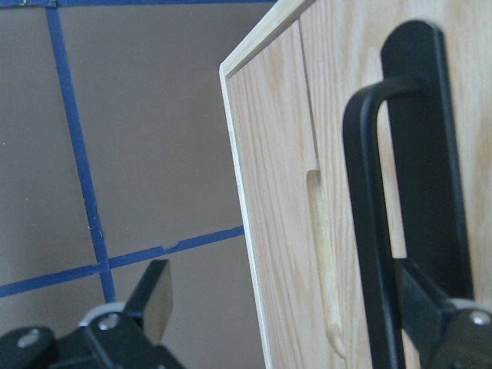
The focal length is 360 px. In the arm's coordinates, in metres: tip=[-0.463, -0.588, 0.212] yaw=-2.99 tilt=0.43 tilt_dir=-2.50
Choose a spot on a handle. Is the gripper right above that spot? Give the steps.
Handle: pixel (369, 231)
Where the gripper would land: (192, 222)
Offset right in the image ≈ 0.021 m
Offset up in the image ≈ 0.020 m, ignoring height (the point only appears below the landing spot because of the viewpoint)
Image right, in the arm's axes = (cos(yaw), sin(yaw)) = (cos(-2.99), sin(-2.99)) = (-0.989, -0.151)
Image up, in the arm's axes = (-sin(yaw), cos(yaw)) = (0.151, -0.989)
Move = offset right · image right + offset up · image up = 0.021 · (-0.989, -0.151) + 0.020 · (0.151, -0.989) = (-0.018, -0.023) m
Target = tip + move = (-0.463, -0.588) + (-0.018, -0.023) = (-0.481, -0.611) m
Distance to move = √((-0.018)² + (-0.023)²) = 0.029 m
Lined up (within 0.02 m)? 0.029 ≥ 0.02, so no
